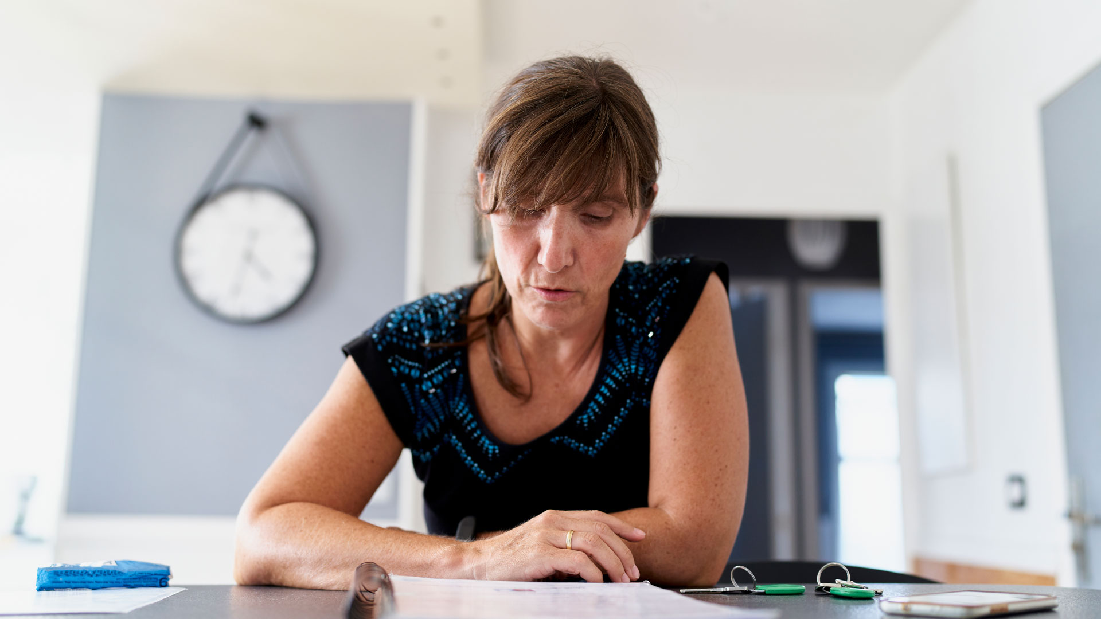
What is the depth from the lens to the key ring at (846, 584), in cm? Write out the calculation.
Edge pixels: (816, 580), (882, 590)
True size across the view ≈ 6.3 cm
Apparent size = √((882 − 816)² + (590 − 580)²) = 67 px
Focal length ≈ 860 px
Distance = focal length × true size / apparent size = 860 × 6.3 / 67 = 80.9 cm
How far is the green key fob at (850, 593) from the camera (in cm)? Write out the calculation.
Edge pixels: (828, 590), (877, 594)
True size across the view ≈ 4.5 cm
Apparent size = √((877 − 828)² + (594 − 590)²) = 49 px
Distance = focal length × true size / apparent size = 860 × 4.5 / 49 = 79.0 cm
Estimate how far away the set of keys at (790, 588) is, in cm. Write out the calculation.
Edge pixels: (680, 590), (881, 593)
True size across the view ≈ 19.5 cm
Apparent size = √((881 − 680)² + (593 − 590)²) = 201 px
Distance = focal length × true size / apparent size = 860 × 19.5 / 201 = 83.4 cm
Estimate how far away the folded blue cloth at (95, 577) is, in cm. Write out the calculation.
Edge pixels: (36, 576), (170, 572)
True size across the view ≈ 13.2 cm
Apparent size = √((170 − 36)² + (576 − 572)²) = 134 px
Distance = focal length × true size / apparent size = 860 × 13.2 / 134 = 84.7 cm
